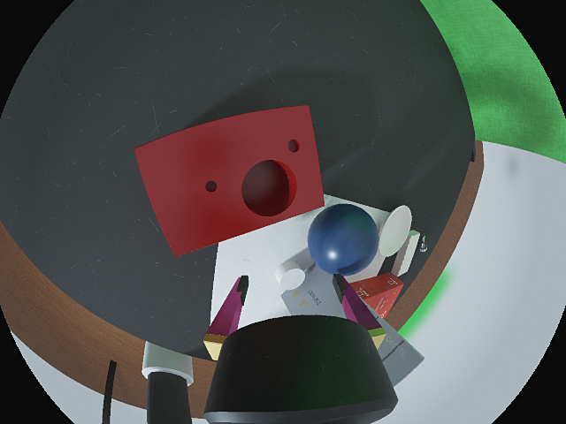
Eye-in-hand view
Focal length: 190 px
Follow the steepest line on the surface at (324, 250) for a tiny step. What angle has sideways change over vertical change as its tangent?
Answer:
23 deg
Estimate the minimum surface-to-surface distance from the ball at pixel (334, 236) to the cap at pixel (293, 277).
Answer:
1.9 centimetres
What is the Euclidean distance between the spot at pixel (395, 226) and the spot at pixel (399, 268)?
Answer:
9.1 centimetres
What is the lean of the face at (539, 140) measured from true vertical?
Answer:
0 deg
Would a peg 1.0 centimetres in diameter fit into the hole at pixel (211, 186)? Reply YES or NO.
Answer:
NO
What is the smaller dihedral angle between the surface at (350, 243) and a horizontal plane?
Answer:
37 deg
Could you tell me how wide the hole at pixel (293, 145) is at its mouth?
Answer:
0.8 centimetres
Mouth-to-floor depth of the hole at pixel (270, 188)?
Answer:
2.6 centimetres
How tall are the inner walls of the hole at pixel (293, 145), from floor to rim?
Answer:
0.5 centimetres
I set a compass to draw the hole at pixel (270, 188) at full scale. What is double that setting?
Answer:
3.5 centimetres
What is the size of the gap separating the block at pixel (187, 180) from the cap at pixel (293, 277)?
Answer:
7.2 centimetres
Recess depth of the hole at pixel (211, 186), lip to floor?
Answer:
0.5 centimetres
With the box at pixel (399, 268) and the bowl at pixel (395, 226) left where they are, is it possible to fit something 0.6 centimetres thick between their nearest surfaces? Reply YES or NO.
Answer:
YES
